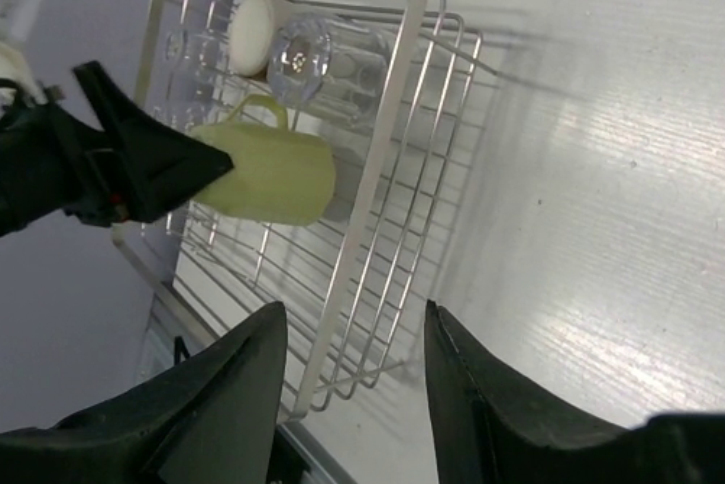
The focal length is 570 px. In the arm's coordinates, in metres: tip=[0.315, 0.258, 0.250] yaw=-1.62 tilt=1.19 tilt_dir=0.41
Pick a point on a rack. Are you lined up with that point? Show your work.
Rack: pixel (337, 281)
Going straight down, the gripper lands at: (689, 313)
Error right in the picture ≈ -0.169 m
Error up in the picture ≈ 0.019 m
Picture right, in the arm's axes = (cos(yaw), sin(yaw)) = (cos(-1.62), sin(-1.62)) = (-0.049, -0.999)
Picture up, in the arm's axes = (-sin(yaw), cos(yaw)) = (0.999, -0.049)
Move = error right · picture right + error up · picture up = -0.169 · (-0.049, -0.999) + 0.019 · (0.999, -0.049) = (0.027, 0.168) m
Target = tip + move = (0.315, 0.258) + (0.027, 0.168) = (0.342, 0.426) m
Distance to move = √(0.027² + 0.168²) = 0.170 m
Lined up (within 0.02 m)? 0.170 ≥ 0.02, so no
